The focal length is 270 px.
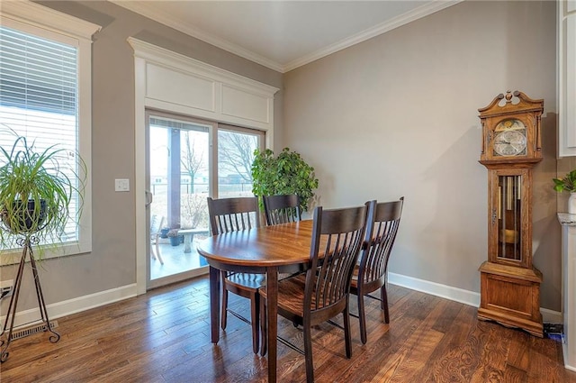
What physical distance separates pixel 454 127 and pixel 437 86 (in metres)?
0.45

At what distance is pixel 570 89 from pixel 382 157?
157cm

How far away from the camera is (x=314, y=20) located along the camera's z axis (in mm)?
3008

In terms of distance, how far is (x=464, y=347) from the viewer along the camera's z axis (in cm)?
191

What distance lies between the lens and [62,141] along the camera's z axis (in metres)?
2.39

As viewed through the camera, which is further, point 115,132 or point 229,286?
point 115,132

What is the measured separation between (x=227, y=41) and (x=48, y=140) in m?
2.22

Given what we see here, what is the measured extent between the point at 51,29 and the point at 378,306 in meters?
3.73

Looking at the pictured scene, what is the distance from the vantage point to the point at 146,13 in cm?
282

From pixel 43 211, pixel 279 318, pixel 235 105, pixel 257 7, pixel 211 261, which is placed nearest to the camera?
pixel 211 261

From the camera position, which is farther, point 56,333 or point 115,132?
point 115,132

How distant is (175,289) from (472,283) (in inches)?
118

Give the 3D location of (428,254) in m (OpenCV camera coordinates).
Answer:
(1.47, 0.66, 2.86)

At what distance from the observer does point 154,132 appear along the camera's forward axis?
3.01 metres

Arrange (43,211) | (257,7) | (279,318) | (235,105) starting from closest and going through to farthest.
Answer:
(43,211) < (279,318) < (257,7) < (235,105)

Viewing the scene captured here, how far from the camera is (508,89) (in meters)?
2.36

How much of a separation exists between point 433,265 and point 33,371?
3280 mm

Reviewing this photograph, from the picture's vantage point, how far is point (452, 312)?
95.8 inches

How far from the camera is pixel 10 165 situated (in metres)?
1.78

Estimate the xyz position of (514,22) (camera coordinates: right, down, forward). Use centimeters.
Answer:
(192, -143, 232)

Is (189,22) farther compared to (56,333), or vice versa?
(189,22)

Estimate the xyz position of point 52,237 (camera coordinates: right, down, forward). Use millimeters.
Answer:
(-1925, 375, 2244)

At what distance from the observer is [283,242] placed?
184 cm
